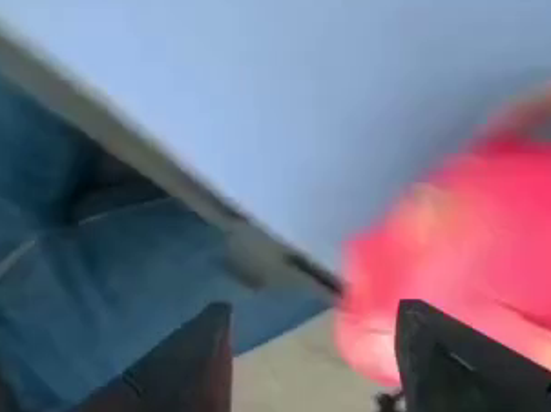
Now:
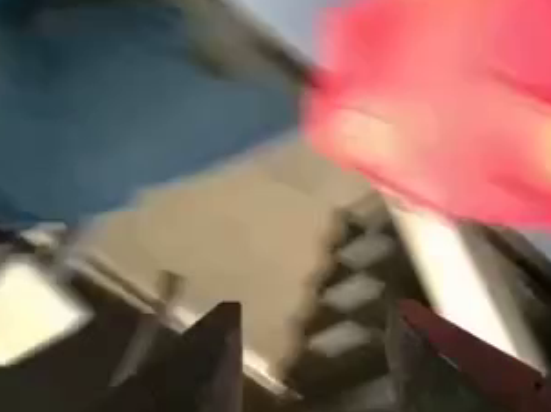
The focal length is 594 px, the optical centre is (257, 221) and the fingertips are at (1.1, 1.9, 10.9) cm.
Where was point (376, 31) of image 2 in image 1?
[388, 264]
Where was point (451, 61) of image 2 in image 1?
[453, 288]
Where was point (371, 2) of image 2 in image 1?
[379, 238]
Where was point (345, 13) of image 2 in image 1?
[358, 246]
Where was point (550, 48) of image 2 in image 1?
[533, 275]
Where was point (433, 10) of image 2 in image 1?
[430, 244]
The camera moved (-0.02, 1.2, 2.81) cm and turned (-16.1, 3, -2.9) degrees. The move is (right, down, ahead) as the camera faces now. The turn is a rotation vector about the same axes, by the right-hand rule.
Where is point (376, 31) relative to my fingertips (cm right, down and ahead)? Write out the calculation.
Match in image 1: (388, 264)
Lens distortion: small
With the camera's turn undone = (388, 264) rotated by (16.1, -3, 2.9) degrees = (360, 102)
Parallax in y = 102 - 31 = 71 px
Pixels from centre = 102 - 221 = -119 px
Depth = (focal length × move down - pixels from centre × move ahead) / parallax = (594 × 1.2 - (-119) × 2.81) / 71 = (712.8 - (-334.39)) / 71 = 1047.19 / 71 = 14.7 cm
Right of the camera = (x - centre x) × depth / focal length = (376 - 257) × 14.7 / 594 = 2.9 cm
Down from the camera = (y - centre y) × depth / focal length = (31 - 221) × 14.7 / 594 = -4.7 cm
From the fingertips = (right, down, depth) - fingertips = (2.9, -4.7, 14.7) - (1.1, 1.9, 10.9) = (1.8, -6.6, 3.8) cm
Between the fingers? no
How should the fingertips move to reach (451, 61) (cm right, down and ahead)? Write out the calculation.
Match in image 1: (453, 288)
Lens distortion: small
With the camera's turn undone = (453, 288) rotated by (16.1, -3, 2.9) degrees = (421, 129)
Parallax in y = 129 - 61 = 68 px
Pixels from centre = 129 - 221 = -92 px
Depth = (focal length × move down - pixels from centre × move ahead) / parallax = (594 × 1.2 - (-92) × 2.81) / 68 = (712.8 - (-258.52)) / 68 = 971.32 / 68 = 14.3 cm
Right of the camera = (x - centre x) × depth / focal length = (451 - 257) × 14.3 / 594 = 4.7 cm
Down from the camera = (y - centre y) × depth / focal length = (61 - 221) × 14.3 / 594 = -3.9 cm
From the fingertips = (right, down, depth) - fingertips = (4.7, -3.9, 14.3) - (1.1, 1.9, 10.9) = (3.6, -5.8, 3.4) cm
Between the fingers? no
